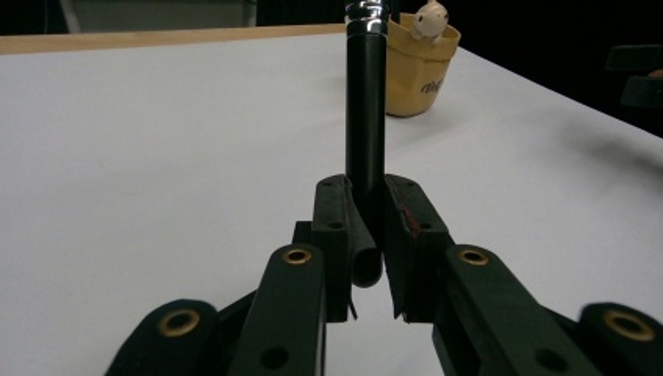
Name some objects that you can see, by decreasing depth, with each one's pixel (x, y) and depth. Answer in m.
1. yellow fabric pot: [416, 69]; 0.305 m
2. small pink figurine: [430, 21]; 0.272 m

